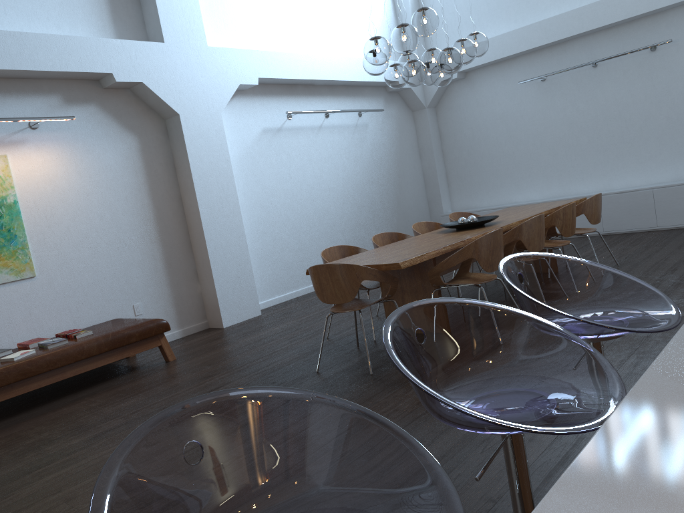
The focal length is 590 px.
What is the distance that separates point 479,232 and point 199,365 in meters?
2.84

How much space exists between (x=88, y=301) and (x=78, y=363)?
113cm

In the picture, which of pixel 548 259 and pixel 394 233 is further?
pixel 394 233

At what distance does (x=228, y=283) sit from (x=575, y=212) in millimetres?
3968

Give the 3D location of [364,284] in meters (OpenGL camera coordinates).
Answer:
(0.21, -0.26, -5.57)

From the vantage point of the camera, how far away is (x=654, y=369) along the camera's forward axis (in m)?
1.18

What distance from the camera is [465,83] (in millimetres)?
10353

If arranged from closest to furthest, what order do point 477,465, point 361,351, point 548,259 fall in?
1. point 548,259
2. point 477,465
3. point 361,351

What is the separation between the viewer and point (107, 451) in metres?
3.71

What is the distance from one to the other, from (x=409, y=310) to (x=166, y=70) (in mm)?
6115

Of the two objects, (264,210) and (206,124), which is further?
(264,210)

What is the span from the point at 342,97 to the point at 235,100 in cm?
218

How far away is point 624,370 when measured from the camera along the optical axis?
11.4ft

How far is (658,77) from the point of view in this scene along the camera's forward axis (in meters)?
8.41

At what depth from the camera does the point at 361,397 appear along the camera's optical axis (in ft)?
12.6

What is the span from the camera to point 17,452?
13.1 ft

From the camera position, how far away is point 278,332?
246 inches

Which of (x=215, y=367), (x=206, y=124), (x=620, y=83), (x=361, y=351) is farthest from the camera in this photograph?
(x=620, y=83)

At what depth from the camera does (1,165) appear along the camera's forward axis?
5.64 m

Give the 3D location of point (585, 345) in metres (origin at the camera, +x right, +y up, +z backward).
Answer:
(0.58, -0.21, -1.40)

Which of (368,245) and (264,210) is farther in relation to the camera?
(368,245)

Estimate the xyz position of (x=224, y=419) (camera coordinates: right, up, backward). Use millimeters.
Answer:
(-204, -283, -1025)

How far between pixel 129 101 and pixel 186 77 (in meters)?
0.72
